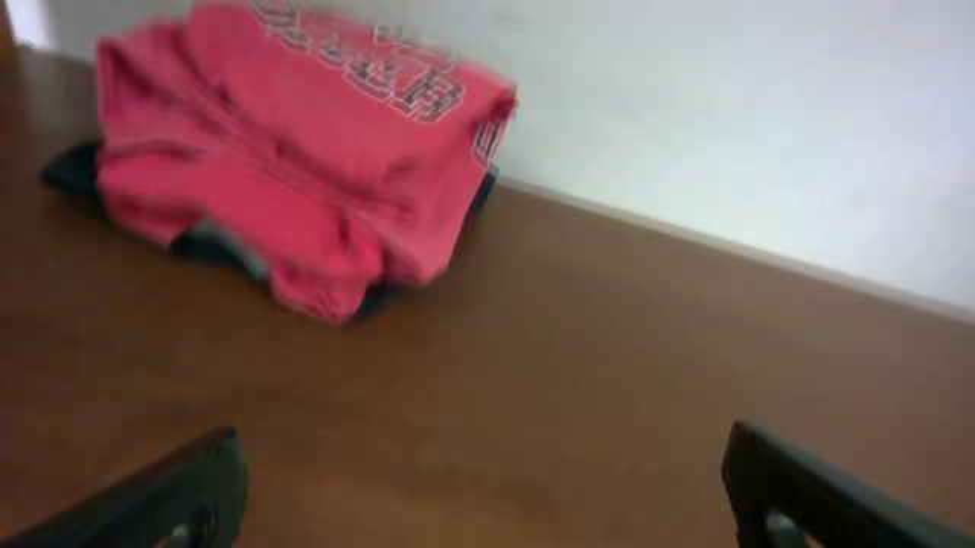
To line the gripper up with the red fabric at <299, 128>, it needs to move 0.112 m to the left.
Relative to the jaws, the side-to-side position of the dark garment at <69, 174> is 0.299 m to the left.
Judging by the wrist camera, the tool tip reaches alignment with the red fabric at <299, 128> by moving up.
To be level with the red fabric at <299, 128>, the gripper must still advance 0.231 m.
